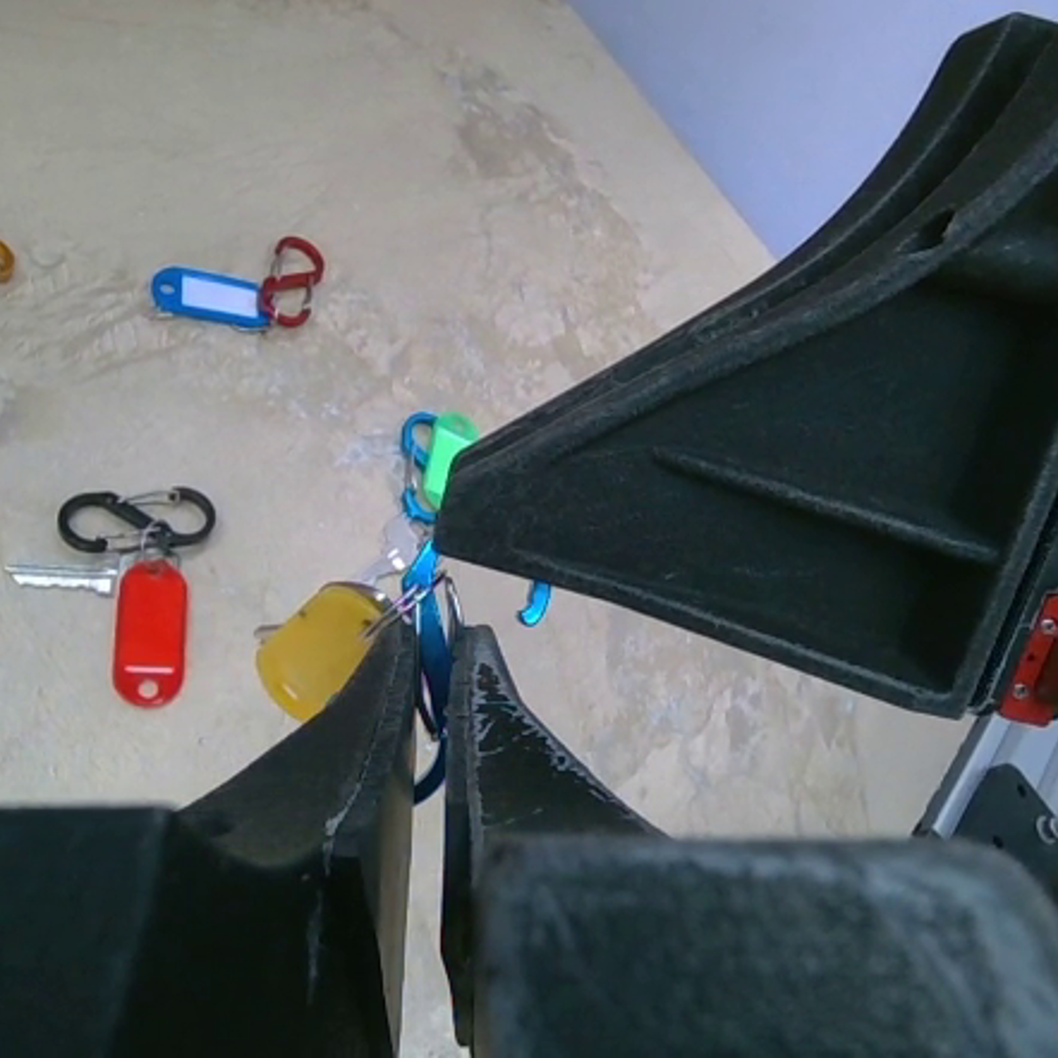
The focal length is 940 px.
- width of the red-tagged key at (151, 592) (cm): 2.1
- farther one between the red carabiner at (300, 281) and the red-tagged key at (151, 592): red carabiner
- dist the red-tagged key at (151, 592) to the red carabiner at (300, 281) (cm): 15.4
